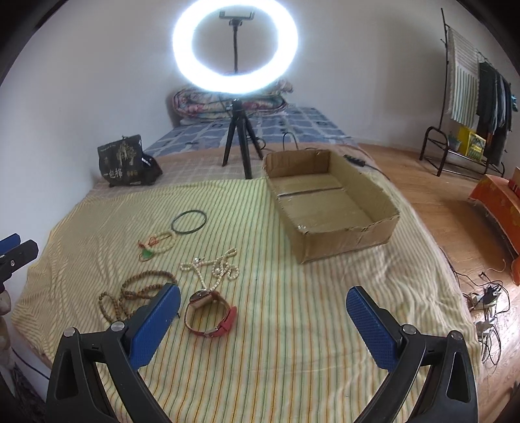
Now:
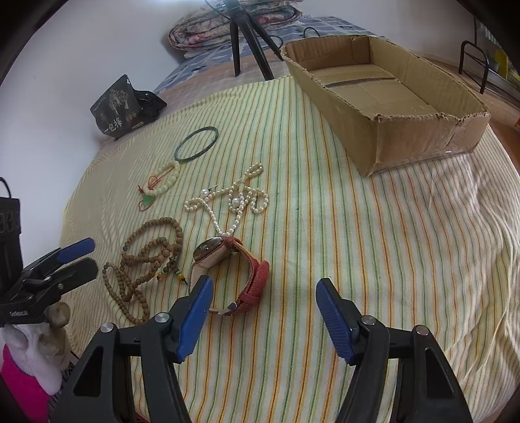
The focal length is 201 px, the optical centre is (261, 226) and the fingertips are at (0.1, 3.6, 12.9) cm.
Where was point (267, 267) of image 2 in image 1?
[235, 310]
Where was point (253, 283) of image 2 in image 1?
[228, 317]
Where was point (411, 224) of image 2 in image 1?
[326, 291]
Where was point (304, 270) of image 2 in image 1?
[257, 314]
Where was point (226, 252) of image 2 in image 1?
[210, 299]
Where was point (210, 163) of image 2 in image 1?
[200, 240]
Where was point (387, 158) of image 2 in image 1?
[314, 253]
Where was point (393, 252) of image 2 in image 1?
[312, 307]
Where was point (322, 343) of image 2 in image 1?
[268, 355]
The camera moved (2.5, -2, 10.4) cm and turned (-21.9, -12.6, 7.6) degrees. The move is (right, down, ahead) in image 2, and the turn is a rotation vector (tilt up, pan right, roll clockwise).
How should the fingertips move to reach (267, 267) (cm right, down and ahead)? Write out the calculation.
In image 1: (235, 310)
Lens distortion: too large to triangulate
Depth ≈ 13.8 cm
Right of the camera = (x - centre x) · depth / focal length = (267 - 261) · 13.8 / 201 = 0.4 cm
Down from the camera = (y - centre y) · depth / focal length = (267 - 226) · 13.8 / 201 = 2.8 cm
Offset = (right, down, depth) - fingertips = (0.4, 2.8, 13.8) - (0.1, 3.6, 12.9) = (0.3, -0.8, 0.9) cm
Is that point where the fingertips would close? maybe
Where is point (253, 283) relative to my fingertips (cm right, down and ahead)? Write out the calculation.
In image 1: (228, 317)
Lens distortion: too large to triangulate
Depth ≈ 12.8 cm
Right of the camera = (x - centre x) · depth / focal length = (253 - 261) · 12.8 / 201 = -0.5 cm
Down from the camera = (y - centre y) · depth / focal length = (283 - 226) · 12.8 / 201 = 3.6 cm
Offset = (right, down, depth) - fingertips = (-0.5, 3.6, 12.8) - (0.1, 3.6, 12.9) = (-0.6, 0.0, -0.1) cm
Is that point where the fingertips would close? yes
